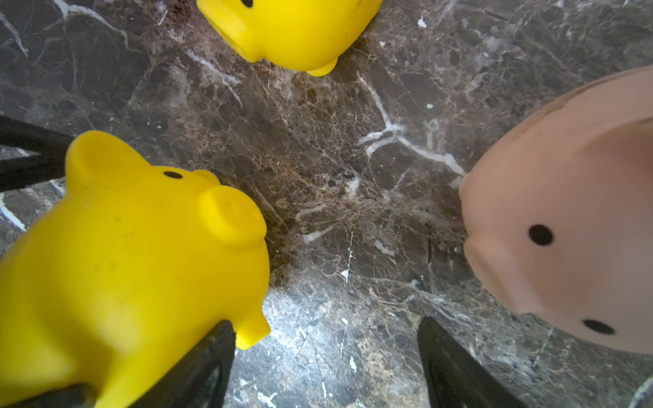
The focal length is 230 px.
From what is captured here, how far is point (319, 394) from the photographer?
16.4 cm

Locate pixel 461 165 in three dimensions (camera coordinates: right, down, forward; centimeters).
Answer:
(9.7, -2.5, 16.3)

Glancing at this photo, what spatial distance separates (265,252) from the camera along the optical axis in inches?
4.88

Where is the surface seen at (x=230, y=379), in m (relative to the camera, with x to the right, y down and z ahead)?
(-0.070, 0.122, 0.169)

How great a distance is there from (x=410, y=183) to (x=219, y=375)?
5.81 inches

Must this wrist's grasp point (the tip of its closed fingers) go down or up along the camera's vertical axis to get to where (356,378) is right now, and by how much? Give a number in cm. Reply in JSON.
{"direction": "down", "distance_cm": 6.6}

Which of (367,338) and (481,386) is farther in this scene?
(367,338)

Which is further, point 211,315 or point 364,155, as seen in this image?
point 364,155

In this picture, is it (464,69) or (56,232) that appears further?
(464,69)

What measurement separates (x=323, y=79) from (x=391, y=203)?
0.100 m

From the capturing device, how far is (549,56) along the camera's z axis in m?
0.161

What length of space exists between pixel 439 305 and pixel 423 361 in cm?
8.1

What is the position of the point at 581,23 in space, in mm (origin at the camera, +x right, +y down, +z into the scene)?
(180, -118, 160)

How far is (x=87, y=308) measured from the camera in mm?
71

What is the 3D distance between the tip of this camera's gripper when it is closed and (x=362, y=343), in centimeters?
8.5

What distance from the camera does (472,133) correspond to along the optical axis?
0.534ft

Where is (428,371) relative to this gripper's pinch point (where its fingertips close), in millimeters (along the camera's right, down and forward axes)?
(39, 9, -8)

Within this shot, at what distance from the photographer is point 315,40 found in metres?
0.114

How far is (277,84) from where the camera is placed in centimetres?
17.2

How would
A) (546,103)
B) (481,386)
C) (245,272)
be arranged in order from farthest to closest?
(546,103) > (245,272) > (481,386)

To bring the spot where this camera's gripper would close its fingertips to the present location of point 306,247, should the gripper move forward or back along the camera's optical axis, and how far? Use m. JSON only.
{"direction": "forward", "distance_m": 0.072}

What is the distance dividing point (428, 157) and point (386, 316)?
0.110 m

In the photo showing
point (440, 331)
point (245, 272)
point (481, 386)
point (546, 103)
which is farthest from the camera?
point (546, 103)

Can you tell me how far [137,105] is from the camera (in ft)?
0.583

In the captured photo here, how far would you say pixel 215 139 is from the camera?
0.569 feet

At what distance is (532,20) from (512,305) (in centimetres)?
18.5

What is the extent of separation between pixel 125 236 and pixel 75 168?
0.137 feet
